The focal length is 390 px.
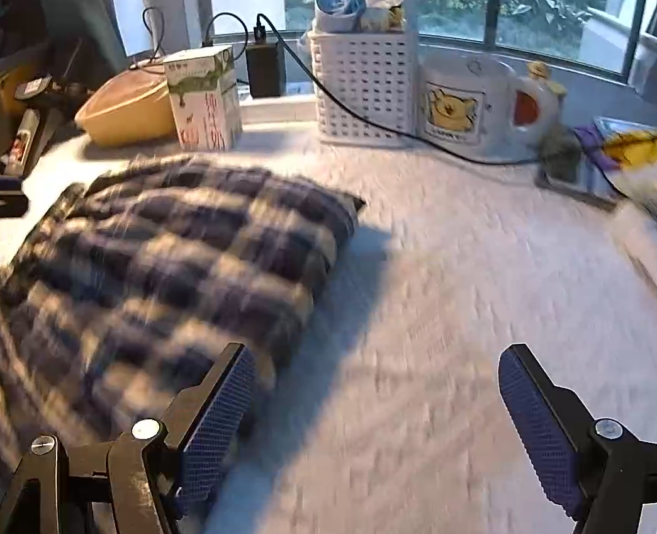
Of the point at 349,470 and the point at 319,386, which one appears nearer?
the point at 349,470

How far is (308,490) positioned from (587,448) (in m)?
0.127

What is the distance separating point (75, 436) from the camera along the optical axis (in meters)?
0.152

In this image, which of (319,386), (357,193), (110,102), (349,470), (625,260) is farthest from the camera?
(110,102)

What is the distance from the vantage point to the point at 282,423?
0.584 feet

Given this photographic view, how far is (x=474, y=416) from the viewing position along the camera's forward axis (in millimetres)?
168

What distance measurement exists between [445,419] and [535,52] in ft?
6.701

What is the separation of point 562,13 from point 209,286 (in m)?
2.099

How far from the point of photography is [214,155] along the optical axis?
379 millimetres

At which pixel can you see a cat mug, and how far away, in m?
(462,107), 0.310 m

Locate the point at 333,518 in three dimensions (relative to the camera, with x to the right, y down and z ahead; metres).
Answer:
(-0.001, 0.109, 0.142)

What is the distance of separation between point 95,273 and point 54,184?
27.1 centimetres

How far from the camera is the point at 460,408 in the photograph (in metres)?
0.172

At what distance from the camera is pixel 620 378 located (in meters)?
0.162

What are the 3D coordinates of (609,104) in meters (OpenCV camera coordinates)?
(1.328, -0.780, 1.375)

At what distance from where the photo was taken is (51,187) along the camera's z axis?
14.47 inches

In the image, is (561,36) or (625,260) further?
(561,36)

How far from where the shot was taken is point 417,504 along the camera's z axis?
14.2 centimetres
